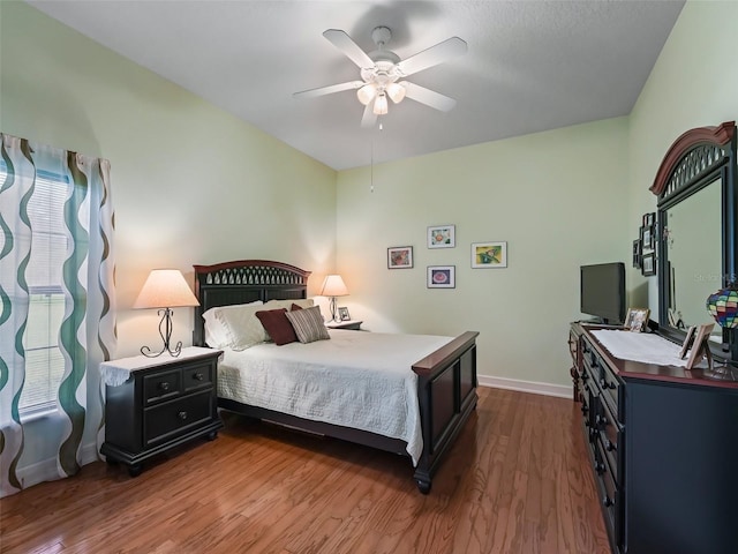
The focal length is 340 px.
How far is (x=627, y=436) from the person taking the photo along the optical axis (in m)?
1.35

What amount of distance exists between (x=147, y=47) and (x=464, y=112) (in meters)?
2.71

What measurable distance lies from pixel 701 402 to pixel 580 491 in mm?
1158

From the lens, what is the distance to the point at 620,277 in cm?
275

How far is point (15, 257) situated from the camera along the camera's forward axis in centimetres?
201

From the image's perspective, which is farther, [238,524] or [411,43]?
[411,43]

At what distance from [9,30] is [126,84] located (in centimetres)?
64

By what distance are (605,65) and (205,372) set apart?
3896 millimetres

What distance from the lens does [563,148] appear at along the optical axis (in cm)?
374

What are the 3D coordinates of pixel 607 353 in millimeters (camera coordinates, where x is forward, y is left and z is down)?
(1676, -1165, 375)

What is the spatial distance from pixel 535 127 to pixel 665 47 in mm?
1386

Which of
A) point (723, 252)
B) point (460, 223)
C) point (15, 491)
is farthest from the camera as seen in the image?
point (460, 223)

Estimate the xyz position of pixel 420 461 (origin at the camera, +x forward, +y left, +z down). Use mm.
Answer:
(2064, -309, 1108)

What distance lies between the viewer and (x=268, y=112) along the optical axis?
342cm

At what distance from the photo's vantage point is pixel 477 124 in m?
3.63

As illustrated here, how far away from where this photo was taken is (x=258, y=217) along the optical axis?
384 centimetres

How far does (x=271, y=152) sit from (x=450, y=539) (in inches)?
153

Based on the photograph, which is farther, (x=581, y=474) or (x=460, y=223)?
(x=460, y=223)

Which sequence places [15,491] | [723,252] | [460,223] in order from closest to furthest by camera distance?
1. [723,252]
2. [15,491]
3. [460,223]

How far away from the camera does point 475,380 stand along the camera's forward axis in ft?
11.1

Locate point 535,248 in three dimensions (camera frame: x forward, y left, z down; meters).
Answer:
(3.89, -1.89, -0.32)

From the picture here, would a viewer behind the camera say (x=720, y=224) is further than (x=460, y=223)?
No

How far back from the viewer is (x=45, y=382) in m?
2.16
